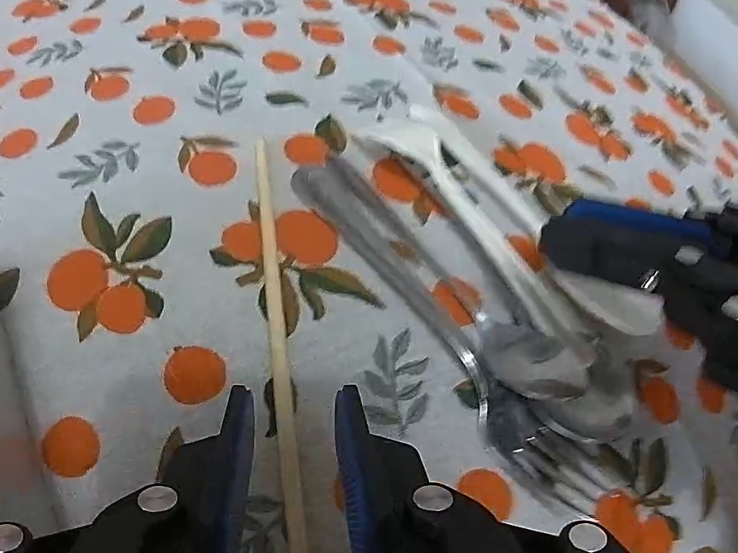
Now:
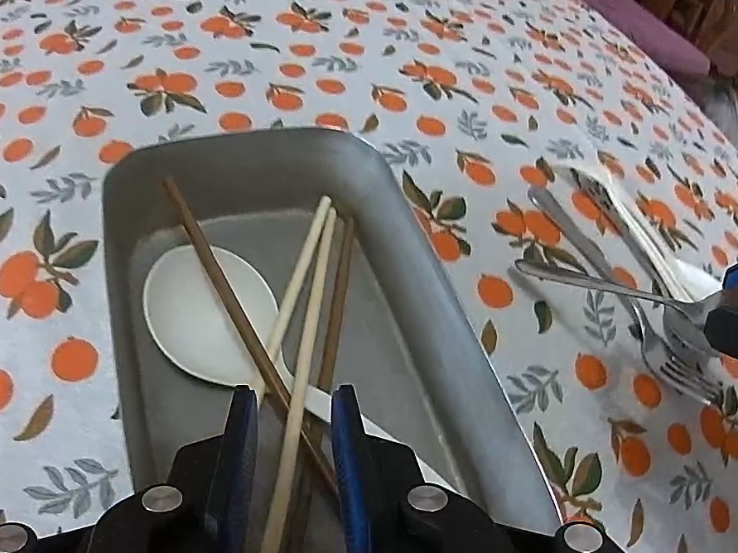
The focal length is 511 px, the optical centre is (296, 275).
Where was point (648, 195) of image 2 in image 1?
[519, 139]
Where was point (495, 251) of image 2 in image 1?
[207, 299]
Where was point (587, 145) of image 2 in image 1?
[417, 80]
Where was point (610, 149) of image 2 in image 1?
[458, 79]
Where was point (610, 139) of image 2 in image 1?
[461, 64]
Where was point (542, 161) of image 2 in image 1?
[328, 122]
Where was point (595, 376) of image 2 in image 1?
hidden
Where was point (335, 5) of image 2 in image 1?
out of view
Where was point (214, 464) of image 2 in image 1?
on the gripper
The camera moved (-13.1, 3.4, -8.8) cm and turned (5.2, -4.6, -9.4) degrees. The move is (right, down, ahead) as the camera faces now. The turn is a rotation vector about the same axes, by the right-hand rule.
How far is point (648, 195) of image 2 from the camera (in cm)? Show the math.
Match in image 1: (519, 139)
Lens distortion: too large to triangulate
Depth by eye ~ 32.8 cm
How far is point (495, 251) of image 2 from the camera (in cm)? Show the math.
Match in image 1: (207, 299)
Lens distortion: too large to triangulate
Depth by eye ~ 27.0 cm
